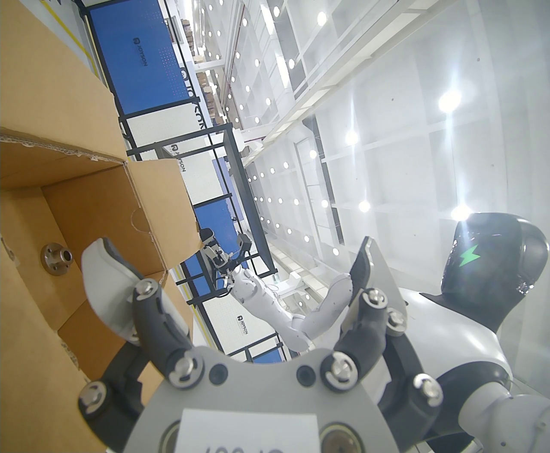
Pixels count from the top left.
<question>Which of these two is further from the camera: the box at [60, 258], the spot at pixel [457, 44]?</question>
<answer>The spot at pixel [457, 44]</answer>
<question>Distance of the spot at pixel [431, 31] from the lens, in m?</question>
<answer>2.932 meters</answer>
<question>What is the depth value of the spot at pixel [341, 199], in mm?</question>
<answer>5722 millimeters</answer>
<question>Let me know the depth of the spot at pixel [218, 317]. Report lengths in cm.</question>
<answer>326.5 centimeters</answer>
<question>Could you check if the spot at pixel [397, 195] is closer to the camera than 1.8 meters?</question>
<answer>Nope</answer>
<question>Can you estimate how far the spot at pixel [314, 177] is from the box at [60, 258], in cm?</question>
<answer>656.2 centimeters</answer>
